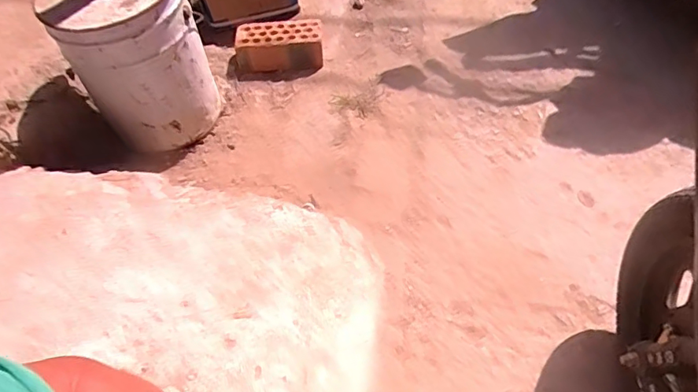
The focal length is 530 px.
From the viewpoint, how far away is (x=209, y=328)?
35.93 inches

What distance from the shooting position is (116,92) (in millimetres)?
1100

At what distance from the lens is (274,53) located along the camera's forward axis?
1410 millimetres

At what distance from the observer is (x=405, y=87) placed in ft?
4.72

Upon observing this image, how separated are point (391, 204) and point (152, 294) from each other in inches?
20.50

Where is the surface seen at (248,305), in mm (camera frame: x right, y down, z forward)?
(-181, 197, 952)

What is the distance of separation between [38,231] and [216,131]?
1.542 feet

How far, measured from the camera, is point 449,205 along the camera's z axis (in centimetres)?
116.8

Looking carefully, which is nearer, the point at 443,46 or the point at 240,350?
the point at 240,350

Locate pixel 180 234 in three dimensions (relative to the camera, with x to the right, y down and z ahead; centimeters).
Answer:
(-32.7, 7.6, 102.4)

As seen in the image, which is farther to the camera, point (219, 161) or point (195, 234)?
point (219, 161)

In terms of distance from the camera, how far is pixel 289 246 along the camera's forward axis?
1032 millimetres

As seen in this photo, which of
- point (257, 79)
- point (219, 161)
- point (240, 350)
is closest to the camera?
point (240, 350)

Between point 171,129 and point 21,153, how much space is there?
0.32 m

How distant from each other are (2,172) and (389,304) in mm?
801

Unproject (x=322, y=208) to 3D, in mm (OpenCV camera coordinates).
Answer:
(-58, 27, 1155)

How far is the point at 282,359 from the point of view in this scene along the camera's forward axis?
0.90 m

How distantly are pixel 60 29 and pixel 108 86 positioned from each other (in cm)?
14.6

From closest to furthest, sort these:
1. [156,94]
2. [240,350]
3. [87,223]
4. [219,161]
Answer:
[240,350] < [87,223] < [156,94] < [219,161]

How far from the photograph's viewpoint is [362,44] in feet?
5.21

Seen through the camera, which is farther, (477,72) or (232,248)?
(477,72)

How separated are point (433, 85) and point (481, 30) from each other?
0.30m

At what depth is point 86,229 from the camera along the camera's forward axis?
3.299ft
